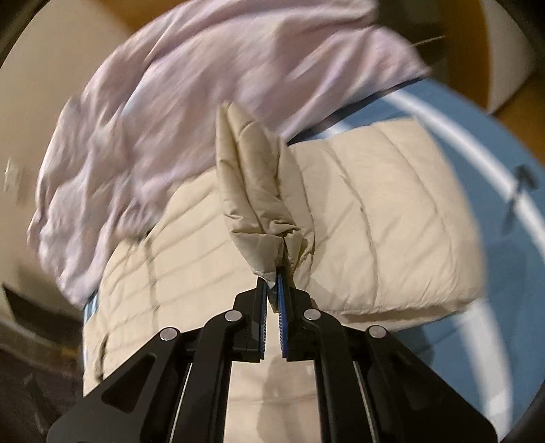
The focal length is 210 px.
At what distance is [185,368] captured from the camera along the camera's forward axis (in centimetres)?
6.0

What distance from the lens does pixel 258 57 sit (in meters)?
0.208

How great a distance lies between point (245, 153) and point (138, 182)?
1.130ft

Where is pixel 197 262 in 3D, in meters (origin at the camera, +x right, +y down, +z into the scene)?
(-0.099, 0.054, 0.263)

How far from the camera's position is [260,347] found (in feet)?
0.217

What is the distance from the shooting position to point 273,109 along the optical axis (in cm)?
26.9

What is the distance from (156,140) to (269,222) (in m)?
0.275

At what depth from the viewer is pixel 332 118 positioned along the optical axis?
290 mm

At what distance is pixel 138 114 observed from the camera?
24.6 centimetres

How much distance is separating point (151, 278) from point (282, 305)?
0.299 meters

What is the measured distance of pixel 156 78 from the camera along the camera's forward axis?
216 mm

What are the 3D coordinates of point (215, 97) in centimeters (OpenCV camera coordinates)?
(-7.9, -17.4, 24.9)

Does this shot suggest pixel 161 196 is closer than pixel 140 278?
No

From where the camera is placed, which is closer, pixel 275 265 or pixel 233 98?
pixel 275 265

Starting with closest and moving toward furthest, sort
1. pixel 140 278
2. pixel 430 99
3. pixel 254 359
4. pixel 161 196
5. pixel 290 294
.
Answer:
pixel 254 359 < pixel 290 294 < pixel 430 99 < pixel 140 278 < pixel 161 196

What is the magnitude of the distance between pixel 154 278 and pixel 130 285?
0.285 ft

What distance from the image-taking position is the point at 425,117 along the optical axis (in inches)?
8.11

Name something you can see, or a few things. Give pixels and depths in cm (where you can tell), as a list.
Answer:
- sheet (493,239)
- jacket (391,222)
- blanket (170,119): 26.2 cm
